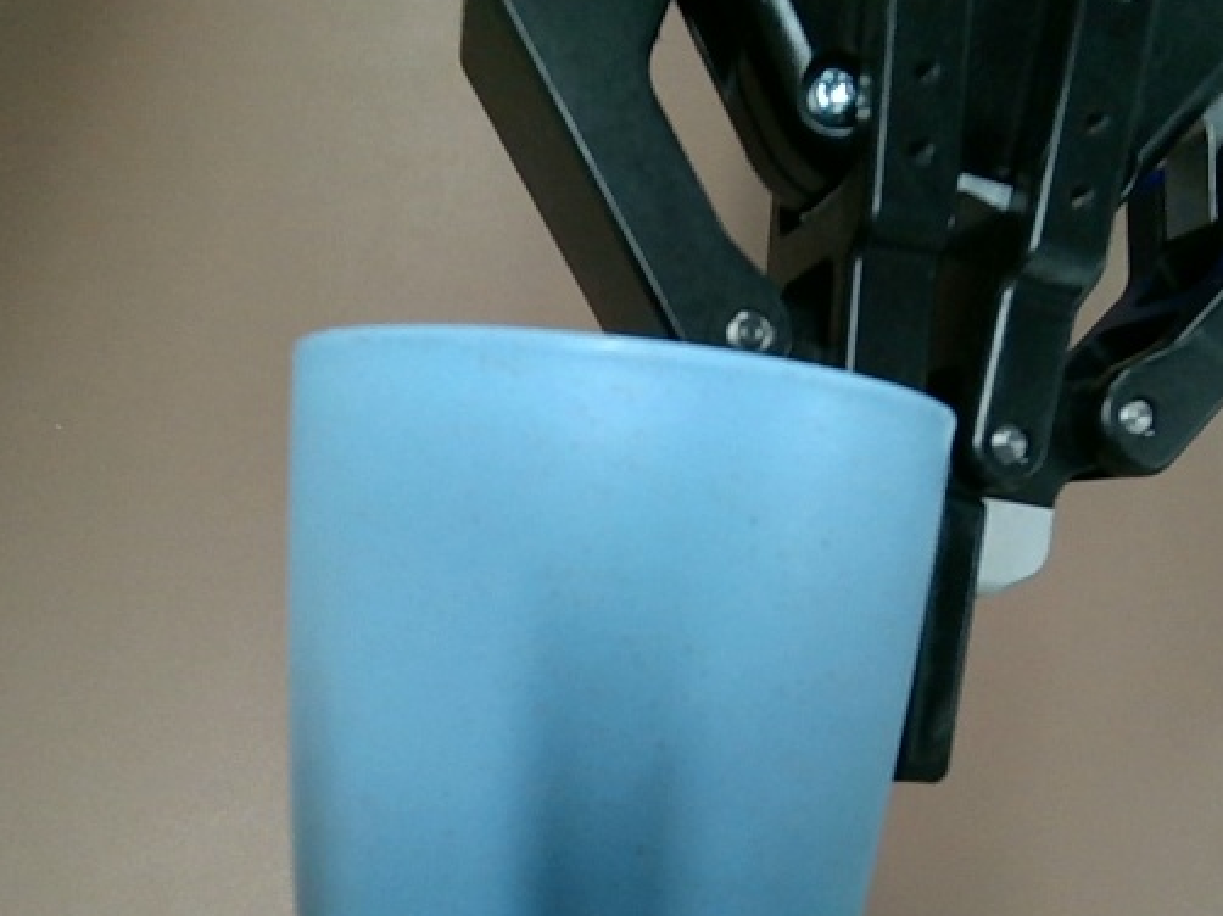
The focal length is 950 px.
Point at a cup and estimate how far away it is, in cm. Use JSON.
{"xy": [612, 573], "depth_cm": 8.6}
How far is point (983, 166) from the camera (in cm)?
14.5
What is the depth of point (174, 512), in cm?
47.7
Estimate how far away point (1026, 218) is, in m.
0.140
